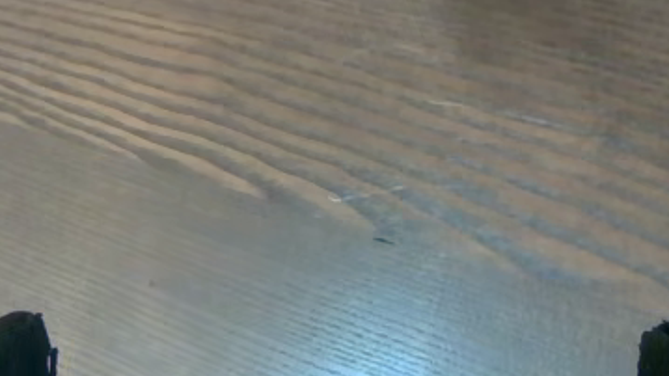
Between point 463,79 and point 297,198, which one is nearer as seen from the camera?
point 463,79

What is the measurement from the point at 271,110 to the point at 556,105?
0.476 feet

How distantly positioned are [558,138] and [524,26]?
0.187 feet

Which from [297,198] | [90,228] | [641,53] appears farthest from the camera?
[90,228]

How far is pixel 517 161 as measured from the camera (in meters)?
0.289

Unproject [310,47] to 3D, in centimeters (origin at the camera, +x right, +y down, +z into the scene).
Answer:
(-1.3, -7.5, 31.8)

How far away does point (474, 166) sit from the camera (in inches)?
11.57

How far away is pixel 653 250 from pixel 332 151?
0.158 m

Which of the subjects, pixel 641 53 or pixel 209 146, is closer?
pixel 641 53

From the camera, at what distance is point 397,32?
1.001 feet

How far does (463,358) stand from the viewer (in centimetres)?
29.4

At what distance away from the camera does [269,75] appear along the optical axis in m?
0.324

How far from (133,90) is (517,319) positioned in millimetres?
240

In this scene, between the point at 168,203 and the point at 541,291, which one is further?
the point at 168,203

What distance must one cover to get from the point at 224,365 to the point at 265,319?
0.111ft

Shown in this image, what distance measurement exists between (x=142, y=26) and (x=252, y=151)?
102 millimetres

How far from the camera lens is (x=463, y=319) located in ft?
0.964

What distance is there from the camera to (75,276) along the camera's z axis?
0.353 metres

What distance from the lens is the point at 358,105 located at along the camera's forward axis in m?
0.310

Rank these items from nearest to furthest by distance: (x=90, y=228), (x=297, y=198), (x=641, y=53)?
(x=641, y=53)
(x=297, y=198)
(x=90, y=228)

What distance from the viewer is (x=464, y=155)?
0.295 metres

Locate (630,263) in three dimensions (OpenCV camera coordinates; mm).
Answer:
(134, 34, 274)

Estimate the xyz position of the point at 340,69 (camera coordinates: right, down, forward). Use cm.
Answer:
(0.3, -6.2, 31.3)
